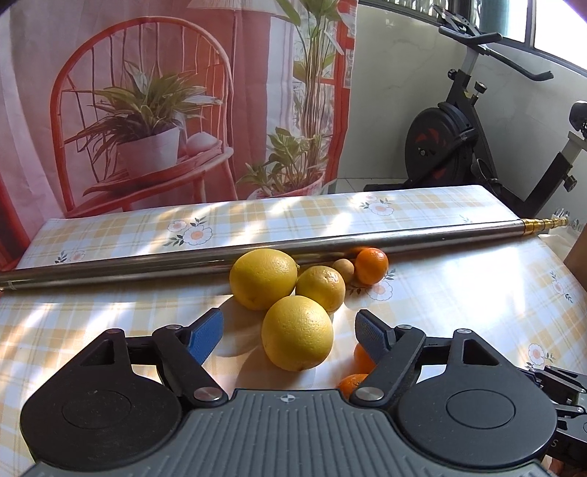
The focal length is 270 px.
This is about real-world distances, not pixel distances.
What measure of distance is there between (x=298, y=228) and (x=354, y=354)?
18.7 centimetres

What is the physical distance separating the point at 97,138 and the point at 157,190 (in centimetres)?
18.2

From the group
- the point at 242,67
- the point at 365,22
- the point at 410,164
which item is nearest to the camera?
the point at 242,67

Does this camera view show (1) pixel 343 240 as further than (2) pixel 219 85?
No

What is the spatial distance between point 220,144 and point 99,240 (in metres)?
0.387

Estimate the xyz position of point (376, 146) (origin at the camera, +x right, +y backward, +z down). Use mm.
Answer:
(462, -1316, -537)

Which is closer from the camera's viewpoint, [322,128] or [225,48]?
[225,48]

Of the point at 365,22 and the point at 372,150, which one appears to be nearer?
the point at 365,22

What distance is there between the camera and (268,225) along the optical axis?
0.349 metres

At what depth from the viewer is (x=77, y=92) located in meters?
0.303

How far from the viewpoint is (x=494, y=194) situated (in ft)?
2.009

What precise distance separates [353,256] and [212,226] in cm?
18.1

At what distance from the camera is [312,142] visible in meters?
0.821

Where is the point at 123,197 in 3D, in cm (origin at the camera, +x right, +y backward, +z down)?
(-33.8, -48.7, -10.5)

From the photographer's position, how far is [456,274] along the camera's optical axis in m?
0.288

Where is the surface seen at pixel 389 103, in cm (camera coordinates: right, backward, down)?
(51.1, -117.5, -73.2)

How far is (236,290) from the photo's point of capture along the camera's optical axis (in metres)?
0.230

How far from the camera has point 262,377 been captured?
0.200 metres

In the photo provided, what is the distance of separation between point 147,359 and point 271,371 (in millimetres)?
140

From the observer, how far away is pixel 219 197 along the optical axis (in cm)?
67.6

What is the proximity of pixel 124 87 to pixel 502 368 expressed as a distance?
1.881 feet

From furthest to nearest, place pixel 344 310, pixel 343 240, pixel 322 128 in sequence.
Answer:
pixel 322 128 > pixel 343 240 > pixel 344 310

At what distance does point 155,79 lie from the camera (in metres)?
0.401
